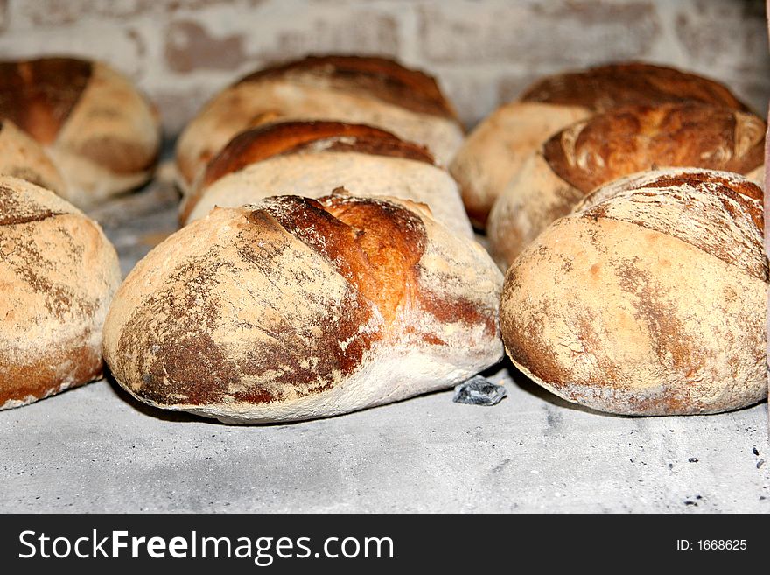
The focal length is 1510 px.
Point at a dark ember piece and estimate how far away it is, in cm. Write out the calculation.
Pixel: (479, 392)
Opposite edges: (454, 392), (507, 392)
Size in the image = 507 − 454 = 53 px
Actual size ≈ 3.5 cm
Depth = focal length × actual size / size in the image = 1510 × 3.5 / 53 = 99.7 cm
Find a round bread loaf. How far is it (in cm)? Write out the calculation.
Pixel: (303, 310)
Opposite edges: (107, 331), (499, 289)
Size in the image = √((499 − 107)² + (331 − 289)²) = 394 px
Actual size ≈ 24.4 cm
Depth = focal length × actual size / size in the image = 1510 × 24.4 / 394 = 93.5 cm
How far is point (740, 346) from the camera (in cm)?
91.6
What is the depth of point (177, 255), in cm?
95.2
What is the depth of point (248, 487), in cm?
88.6
